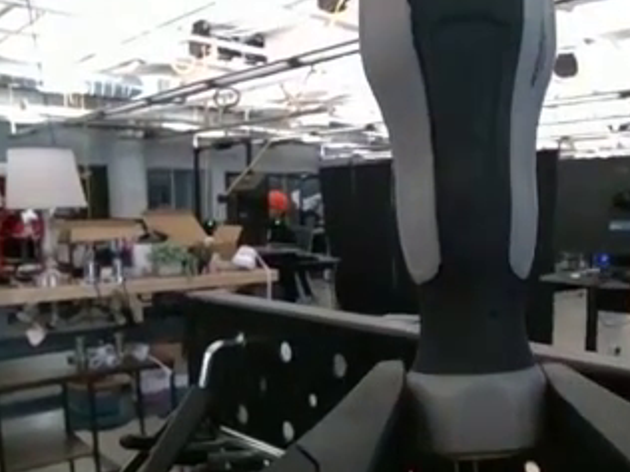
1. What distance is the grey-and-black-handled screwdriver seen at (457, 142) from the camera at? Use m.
0.10
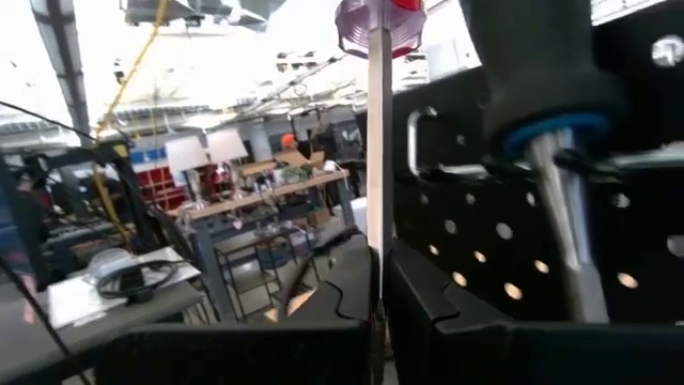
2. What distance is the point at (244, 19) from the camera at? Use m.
3.68
